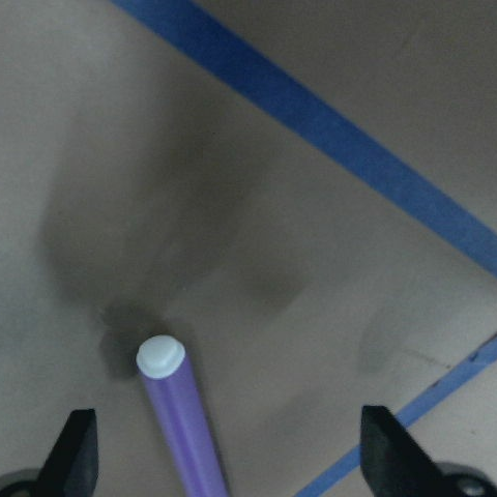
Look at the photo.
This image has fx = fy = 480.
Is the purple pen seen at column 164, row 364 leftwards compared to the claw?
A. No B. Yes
B. Yes
